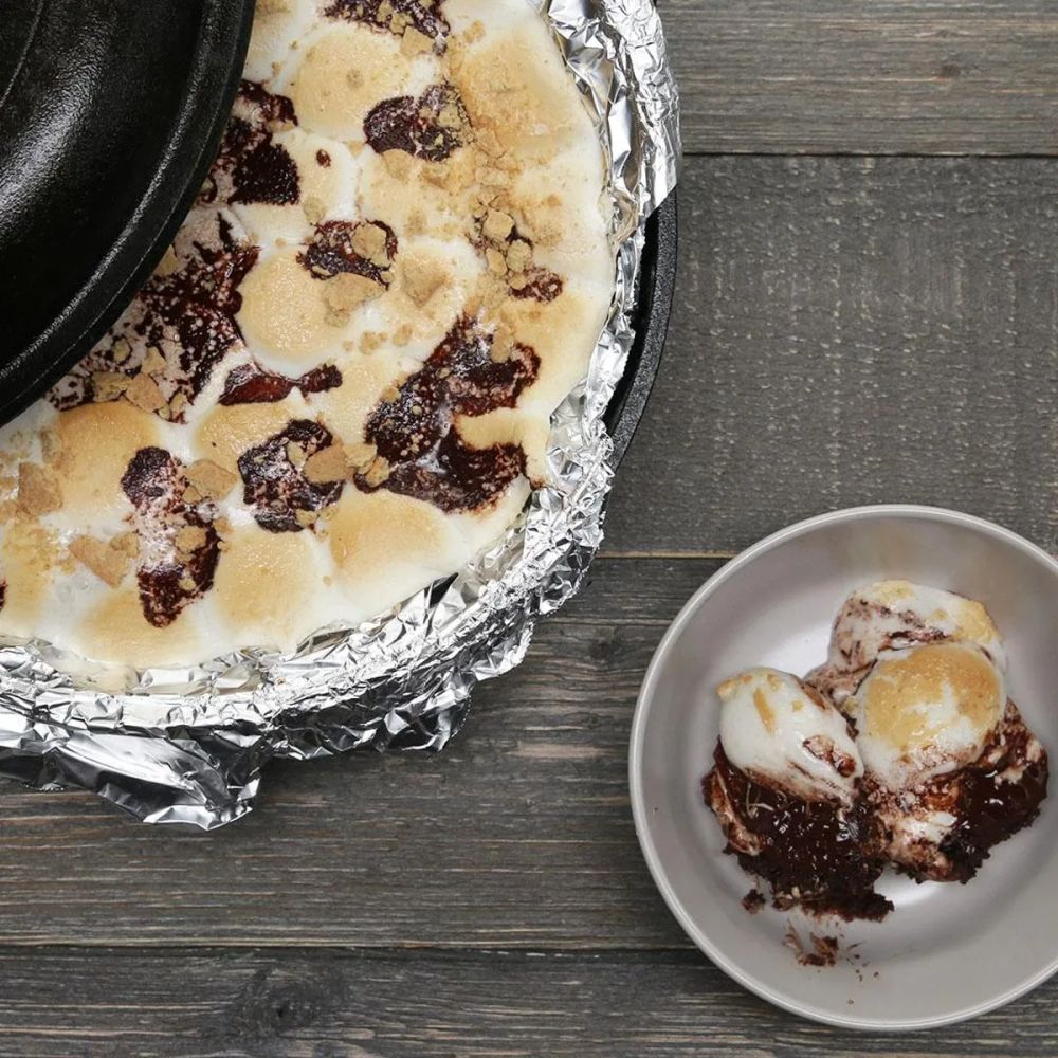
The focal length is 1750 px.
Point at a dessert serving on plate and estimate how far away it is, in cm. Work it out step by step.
Pixel: (878, 754)
Endpoints: (739, 859), (1005, 656)
Apparent size = √((1005 - 739)² + (859 - 656)²) = 335 px
Physical size ≈ 9.4 cm
Depth = focal length × physical size / apparent size = 1750 × 9.4 / 335 = 49.1 cm
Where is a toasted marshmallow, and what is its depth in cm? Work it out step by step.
Pixel: (928, 712)
Endpoints: (864, 764), (990, 659)
Apparent size = √((990 - 864)² + (764 - 659)²) = 164 px
Physical size ≈ 4.5 cm
Depth = focal length × physical size / apparent size = 1750 × 4.5 / 164 = 48.0 cm
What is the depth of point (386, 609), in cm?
46.3
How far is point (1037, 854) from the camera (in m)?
0.499
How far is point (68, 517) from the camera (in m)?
0.450
